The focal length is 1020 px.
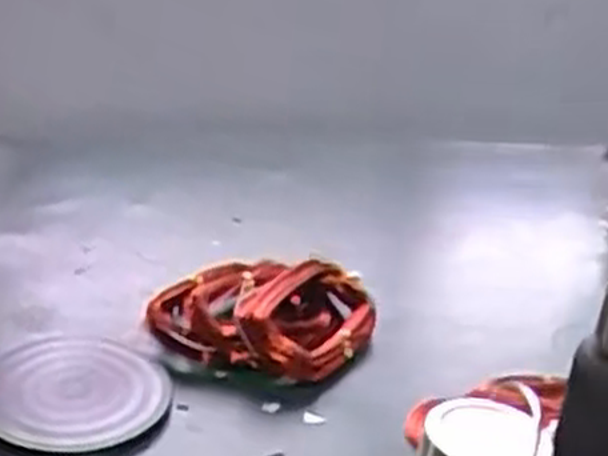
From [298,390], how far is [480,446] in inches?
18.38

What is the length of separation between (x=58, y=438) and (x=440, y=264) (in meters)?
0.590

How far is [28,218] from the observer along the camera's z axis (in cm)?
146.6

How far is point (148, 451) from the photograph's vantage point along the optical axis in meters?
0.988

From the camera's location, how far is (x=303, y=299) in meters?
1.209

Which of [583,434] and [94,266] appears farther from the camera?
[94,266]

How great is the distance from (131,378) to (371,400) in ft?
0.853

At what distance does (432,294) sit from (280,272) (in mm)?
231

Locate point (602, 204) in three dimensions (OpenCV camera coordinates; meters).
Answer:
(0.444, -0.032, 1.571)

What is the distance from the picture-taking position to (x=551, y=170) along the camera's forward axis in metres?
1.652

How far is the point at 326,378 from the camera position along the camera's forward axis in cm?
109.0

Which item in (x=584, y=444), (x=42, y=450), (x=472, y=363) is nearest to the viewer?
(x=584, y=444)

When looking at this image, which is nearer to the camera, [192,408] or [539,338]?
[192,408]

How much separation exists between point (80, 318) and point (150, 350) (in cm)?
11.5

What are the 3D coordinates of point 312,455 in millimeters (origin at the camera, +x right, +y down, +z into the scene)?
(9, 226, 1001)

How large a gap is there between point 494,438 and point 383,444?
0.388m

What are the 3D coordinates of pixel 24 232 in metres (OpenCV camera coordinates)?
(-0.396, 0.006, 1.431)

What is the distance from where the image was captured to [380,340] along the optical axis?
1.182m

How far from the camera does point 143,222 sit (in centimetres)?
155.2

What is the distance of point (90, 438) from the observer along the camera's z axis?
96.2cm

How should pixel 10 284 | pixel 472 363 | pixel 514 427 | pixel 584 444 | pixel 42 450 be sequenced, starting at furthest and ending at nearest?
pixel 10 284 → pixel 472 363 → pixel 42 450 → pixel 584 444 → pixel 514 427

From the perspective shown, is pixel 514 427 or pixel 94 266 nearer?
pixel 514 427

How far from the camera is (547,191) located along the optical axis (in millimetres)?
1588
